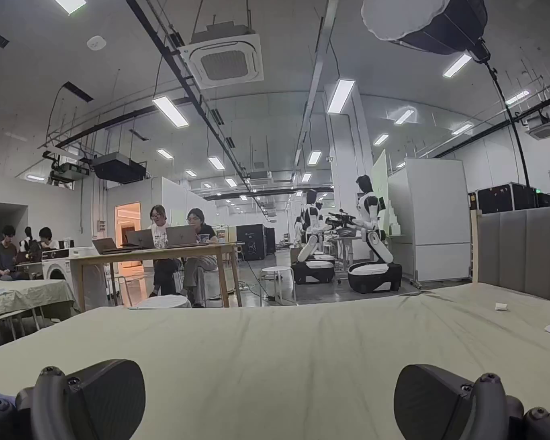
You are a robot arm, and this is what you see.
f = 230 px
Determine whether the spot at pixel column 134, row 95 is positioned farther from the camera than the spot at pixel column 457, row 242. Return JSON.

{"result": true}

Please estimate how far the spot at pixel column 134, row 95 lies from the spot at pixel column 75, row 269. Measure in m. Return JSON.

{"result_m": 5.19}

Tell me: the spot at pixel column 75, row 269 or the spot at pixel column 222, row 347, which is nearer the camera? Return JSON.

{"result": "spot at pixel column 222, row 347"}

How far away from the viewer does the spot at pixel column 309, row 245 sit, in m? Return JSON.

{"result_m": 3.67}

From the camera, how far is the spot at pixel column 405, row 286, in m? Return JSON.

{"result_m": 2.73}

